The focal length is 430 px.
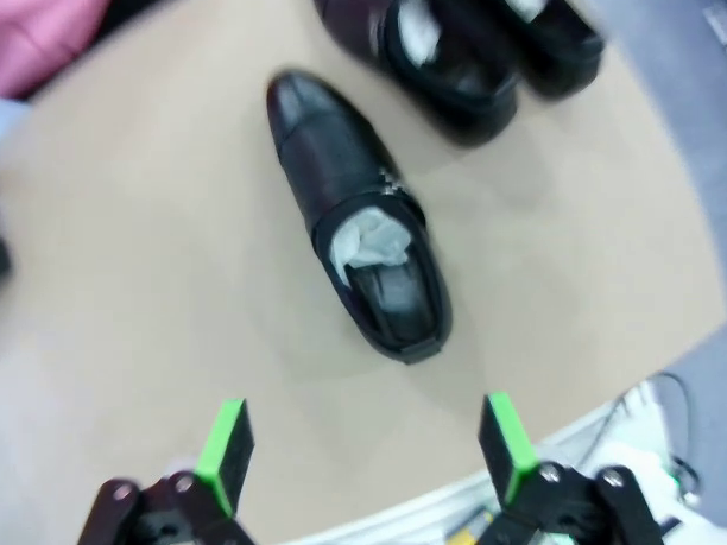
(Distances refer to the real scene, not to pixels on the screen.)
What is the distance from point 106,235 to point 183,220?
0.094 meters

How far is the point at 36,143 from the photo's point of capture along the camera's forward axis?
39.4 cm

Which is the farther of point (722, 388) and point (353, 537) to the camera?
point (722, 388)

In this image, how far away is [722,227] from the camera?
1.190 metres

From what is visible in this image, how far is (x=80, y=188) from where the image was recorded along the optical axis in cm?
39.0

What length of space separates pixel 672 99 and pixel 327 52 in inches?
58.88

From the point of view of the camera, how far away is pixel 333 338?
0.378 metres

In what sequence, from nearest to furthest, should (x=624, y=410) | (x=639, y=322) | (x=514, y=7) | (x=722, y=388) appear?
(x=514, y=7) → (x=639, y=322) → (x=624, y=410) → (x=722, y=388)

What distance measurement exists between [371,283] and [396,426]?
14.4cm

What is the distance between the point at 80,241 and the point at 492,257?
16.42 inches

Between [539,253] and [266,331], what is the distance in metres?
0.257

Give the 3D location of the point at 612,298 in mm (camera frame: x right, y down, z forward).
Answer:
(238, 24, 364)

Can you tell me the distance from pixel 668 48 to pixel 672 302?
1.504 metres

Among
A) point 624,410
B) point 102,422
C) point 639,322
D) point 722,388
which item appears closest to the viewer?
point 639,322

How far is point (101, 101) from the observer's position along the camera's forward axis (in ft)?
1.278

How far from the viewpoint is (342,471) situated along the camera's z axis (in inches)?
14.88

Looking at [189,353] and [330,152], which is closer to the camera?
[330,152]

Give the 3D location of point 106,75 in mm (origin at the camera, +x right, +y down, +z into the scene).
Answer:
(-289, -225, 389)

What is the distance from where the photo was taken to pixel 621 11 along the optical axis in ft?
3.971

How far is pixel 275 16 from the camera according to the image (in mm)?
380

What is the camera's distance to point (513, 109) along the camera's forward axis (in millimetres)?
303

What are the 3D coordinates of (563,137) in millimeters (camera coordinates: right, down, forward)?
(190, -129, 366)

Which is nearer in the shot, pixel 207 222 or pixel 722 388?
pixel 207 222
